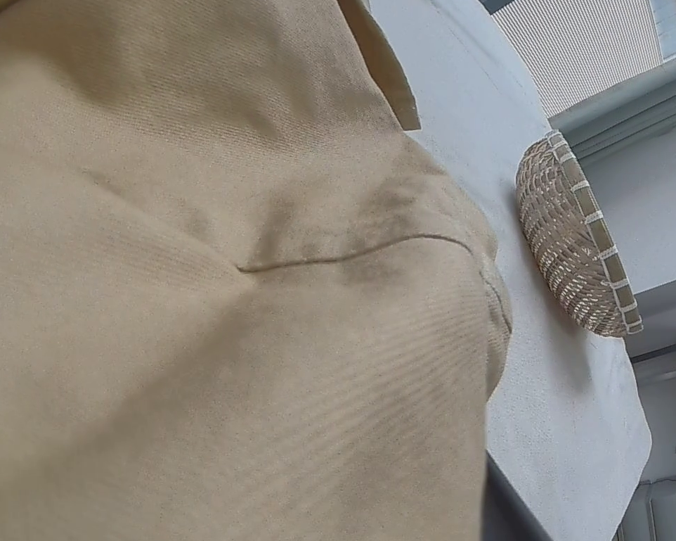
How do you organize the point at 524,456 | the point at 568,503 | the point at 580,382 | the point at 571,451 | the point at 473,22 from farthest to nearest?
the point at 473,22
the point at 580,382
the point at 571,451
the point at 568,503
the point at 524,456

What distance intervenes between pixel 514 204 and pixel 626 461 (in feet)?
1.559

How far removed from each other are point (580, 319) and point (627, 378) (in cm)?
47.3

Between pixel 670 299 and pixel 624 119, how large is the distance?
1.021m

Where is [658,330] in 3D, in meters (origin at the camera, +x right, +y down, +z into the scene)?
(1.900, 0.411, 1.644)

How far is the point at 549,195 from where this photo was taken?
317mm

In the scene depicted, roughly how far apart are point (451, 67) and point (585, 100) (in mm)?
1420

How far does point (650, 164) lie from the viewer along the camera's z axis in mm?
1343

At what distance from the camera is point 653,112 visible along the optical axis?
1.192m

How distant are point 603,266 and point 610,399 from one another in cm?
31.4

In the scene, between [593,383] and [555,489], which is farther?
[593,383]

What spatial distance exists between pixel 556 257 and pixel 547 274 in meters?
0.028

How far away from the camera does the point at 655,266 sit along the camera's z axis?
1.283 m

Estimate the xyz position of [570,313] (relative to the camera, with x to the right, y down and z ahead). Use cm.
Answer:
(25.1, 5.1, 34.3)

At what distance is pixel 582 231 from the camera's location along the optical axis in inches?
11.40

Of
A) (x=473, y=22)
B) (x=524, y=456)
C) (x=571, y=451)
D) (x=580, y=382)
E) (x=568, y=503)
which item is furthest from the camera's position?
(x=473, y=22)

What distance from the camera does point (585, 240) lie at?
28.9cm

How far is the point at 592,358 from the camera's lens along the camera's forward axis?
42.7cm

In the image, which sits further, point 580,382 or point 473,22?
point 473,22

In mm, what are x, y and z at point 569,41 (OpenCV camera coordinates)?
(898, -933, 1096)

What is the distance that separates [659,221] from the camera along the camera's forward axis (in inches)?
50.70

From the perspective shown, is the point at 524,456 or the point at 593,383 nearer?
the point at 524,456

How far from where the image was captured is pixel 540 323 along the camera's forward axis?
12.72 inches
